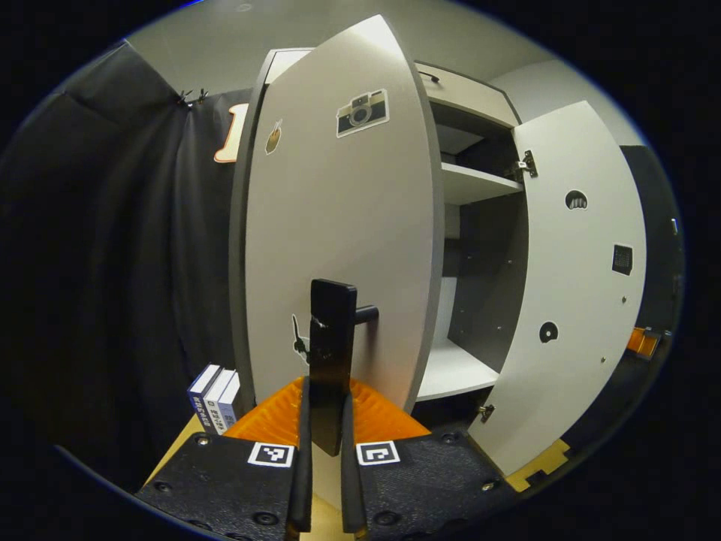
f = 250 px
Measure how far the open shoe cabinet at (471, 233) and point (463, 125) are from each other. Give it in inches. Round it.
13in.

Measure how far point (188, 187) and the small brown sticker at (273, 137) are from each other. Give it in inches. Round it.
26in.

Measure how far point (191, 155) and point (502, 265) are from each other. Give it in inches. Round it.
41in.

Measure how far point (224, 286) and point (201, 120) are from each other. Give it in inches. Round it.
30in.

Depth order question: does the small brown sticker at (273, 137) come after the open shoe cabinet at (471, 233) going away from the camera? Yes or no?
No.

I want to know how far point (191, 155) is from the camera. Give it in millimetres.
615mm.

